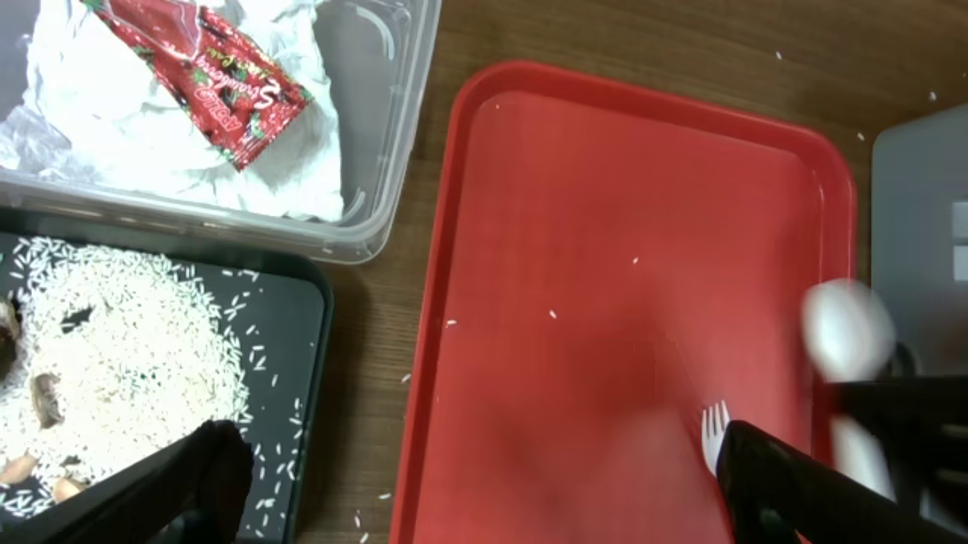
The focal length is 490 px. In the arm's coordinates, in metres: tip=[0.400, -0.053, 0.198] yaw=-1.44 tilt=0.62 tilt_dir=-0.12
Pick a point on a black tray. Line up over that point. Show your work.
Black tray: at (288, 310)
Spot straight below the gripper: (421, 377)
Offset right in the picture: about -0.078 m
Offset up in the picture: about 0.037 m
Picture right, in the arm's axes = (cos(yaw), sin(yaw)) = (cos(-1.44), sin(-1.44)) = (0.130, -0.991)
Picture up, in the arm's axes = (-sin(yaw), cos(yaw)) = (0.991, 0.130)
Move = offset right * picture right + offset up * picture up = -0.078 * (0.130, -0.991) + 0.037 * (0.991, 0.130) = (0.027, 0.082) m
New position = tip + move = (0.400, -0.053) + (0.027, 0.082) = (0.427, 0.029) m
Distance to move = sqrt(0.027^2 + 0.082^2) = 0.086 m
Lined up before the move (within 0.02 m)? 0.086 >= 0.02, so no
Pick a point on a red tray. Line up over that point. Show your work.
Red tray: at (646, 209)
Spot straight below the gripper: (421, 377)
Offset right in the picture: about 0.150 m
Offset up in the picture: about 0.112 m
Picture right, in the arm's axes = (cos(yaw), sin(yaw)) = (cos(-1.44), sin(-1.44)) = (0.130, -0.991)
Picture up, in the arm's axes = (-sin(yaw), cos(yaw)) = (0.991, 0.130)
Move = offset right * picture right + offset up * picture up = 0.150 * (0.130, -0.991) + 0.112 * (0.991, 0.130) = (0.130, -0.134) m
New position = tip + move = (0.400, -0.053) + (0.130, -0.134) = (0.530, -0.187) m
Distance to move = sqrt(0.130^2 + (-0.134)^2) = 0.187 m
Lined up before the move (within 0.02 m)? 0.187 >= 0.02, so no
